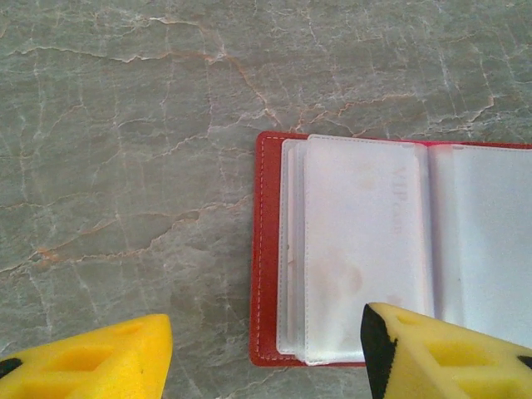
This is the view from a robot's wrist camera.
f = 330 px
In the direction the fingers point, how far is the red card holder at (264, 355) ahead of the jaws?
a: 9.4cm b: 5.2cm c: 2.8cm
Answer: c
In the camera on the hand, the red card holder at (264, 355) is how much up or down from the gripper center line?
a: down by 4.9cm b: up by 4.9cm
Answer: a
